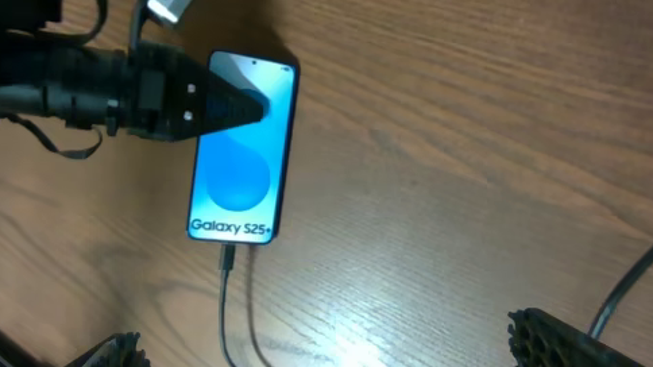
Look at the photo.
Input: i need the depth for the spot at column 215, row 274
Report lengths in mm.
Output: Looks like 415 millimeters.
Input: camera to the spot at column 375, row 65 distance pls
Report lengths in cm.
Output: Looks like 35.7 centimeters.
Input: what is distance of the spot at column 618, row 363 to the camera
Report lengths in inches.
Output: 2.8 inches.
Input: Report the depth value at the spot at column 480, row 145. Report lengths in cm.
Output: It's about 32.6 centimeters away.
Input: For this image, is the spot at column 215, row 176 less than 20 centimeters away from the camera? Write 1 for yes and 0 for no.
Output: 0
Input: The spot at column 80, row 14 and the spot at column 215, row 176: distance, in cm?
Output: 28.7 centimeters
